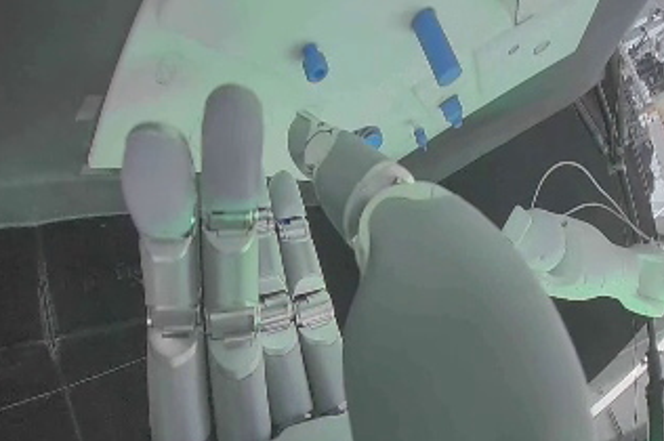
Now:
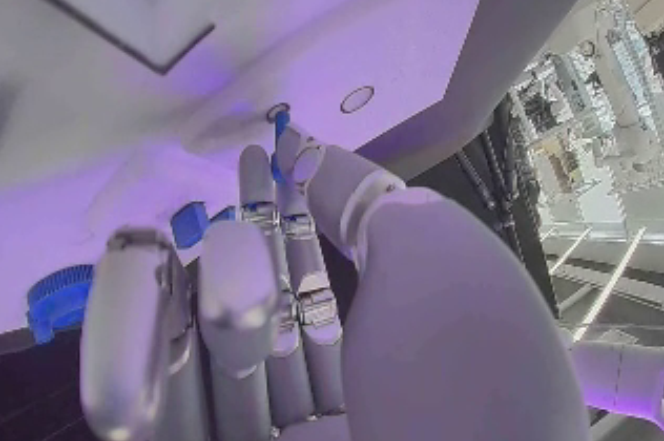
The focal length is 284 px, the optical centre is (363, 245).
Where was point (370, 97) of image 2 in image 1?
[542, 49]
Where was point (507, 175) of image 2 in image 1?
[619, 126]
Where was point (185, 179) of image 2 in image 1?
[461, 79]
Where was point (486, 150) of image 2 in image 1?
[600, 101]
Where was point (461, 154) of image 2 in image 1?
[578, 103]
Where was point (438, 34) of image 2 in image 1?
[576, 17]
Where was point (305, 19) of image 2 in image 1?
[536, 14]
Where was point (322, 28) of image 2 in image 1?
[539, 17]
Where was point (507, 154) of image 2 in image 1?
[619, 109]
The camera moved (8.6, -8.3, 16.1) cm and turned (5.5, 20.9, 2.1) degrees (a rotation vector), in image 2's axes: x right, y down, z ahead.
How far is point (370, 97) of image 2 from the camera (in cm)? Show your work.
Same point in image 1: (542, 49)
Lens distortion: too large to triangulate
Depth ≈ 16.8 cm
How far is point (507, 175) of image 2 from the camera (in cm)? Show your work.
Same point in image 1: (619, 126)
Lens distortion: too large to triangulate
Depth ≈ 63.6 cm
